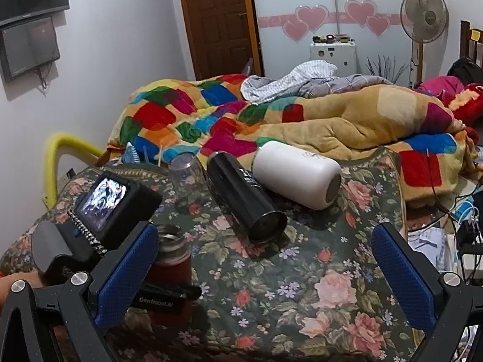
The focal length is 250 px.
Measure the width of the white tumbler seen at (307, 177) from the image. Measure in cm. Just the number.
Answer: 7.8
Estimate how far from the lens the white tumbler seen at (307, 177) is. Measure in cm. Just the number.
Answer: 36.0
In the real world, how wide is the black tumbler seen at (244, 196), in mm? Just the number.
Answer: 58
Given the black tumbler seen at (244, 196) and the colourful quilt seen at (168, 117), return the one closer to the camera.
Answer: black tumbler
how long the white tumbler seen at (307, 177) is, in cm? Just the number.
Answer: 14.4
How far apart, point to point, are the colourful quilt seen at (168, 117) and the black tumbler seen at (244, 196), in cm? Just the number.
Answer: 68.1
